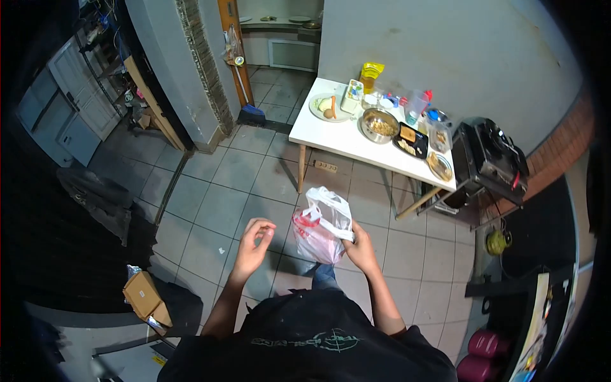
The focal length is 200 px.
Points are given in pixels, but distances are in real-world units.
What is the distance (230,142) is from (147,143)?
0.98m

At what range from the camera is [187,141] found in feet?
5.42

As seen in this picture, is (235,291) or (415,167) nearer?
(235,291)

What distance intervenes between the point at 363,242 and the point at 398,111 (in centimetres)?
105.1

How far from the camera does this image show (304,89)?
2108 millimetres

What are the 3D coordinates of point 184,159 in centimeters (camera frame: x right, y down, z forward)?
(-119.9, -30.0, 171.3)

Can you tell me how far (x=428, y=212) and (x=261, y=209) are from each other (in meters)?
1.50

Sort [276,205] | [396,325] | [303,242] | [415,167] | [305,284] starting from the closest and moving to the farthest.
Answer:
[396,325]
[303,242]
[415,167]
[305,284]
[276,205]

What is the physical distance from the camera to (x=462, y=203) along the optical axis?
136.5 cm

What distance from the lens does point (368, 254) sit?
0.40 m

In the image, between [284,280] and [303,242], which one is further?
[284,280]

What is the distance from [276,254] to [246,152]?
0.97 metres

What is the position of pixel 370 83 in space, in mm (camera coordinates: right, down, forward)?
(433, -674, 1077)

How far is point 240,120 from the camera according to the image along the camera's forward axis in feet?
6.29

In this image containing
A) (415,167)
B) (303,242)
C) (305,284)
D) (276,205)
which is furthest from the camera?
(276,205)

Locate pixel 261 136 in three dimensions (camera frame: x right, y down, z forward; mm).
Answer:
(-400, -516, 1848)

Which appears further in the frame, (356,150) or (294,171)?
(294,171)

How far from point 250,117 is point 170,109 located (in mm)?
861

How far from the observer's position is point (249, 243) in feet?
1.27

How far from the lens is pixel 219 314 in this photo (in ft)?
1.09

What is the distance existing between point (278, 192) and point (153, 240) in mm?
1252

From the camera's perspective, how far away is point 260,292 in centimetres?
125.8

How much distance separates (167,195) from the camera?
1.54 metres
